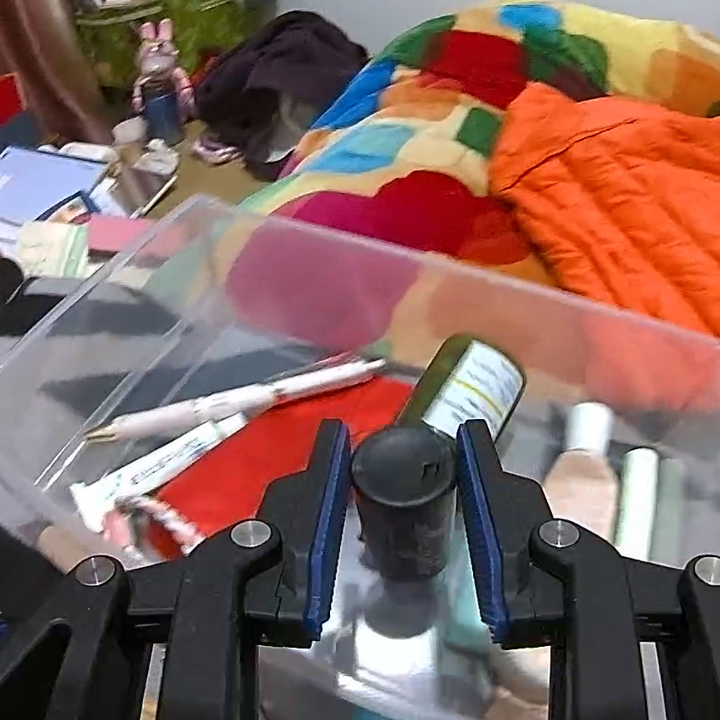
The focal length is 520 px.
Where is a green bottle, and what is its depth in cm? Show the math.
Position in the image: (470, 380)
Edges: (424, 371), (508, 419)
Span in the image = √((508 − 424)² + (419 − 371)²) = 97 px
True span ≈ 3.8 cm
Distance from the camera = focal length × true span / span in the image = 520 × 3.8 / 97 = 20.4 cm
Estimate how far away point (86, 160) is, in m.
0.752
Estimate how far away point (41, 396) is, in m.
0.169
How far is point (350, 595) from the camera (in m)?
0.170
